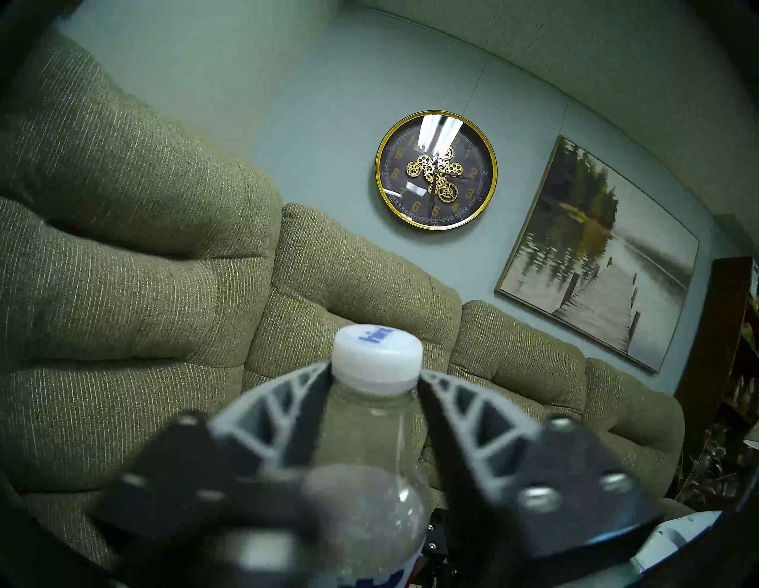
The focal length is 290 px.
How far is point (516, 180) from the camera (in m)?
1.42
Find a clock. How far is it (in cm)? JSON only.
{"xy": [436, 170], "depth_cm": 138.7}
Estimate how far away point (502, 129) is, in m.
1.41
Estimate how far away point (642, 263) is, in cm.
141.7
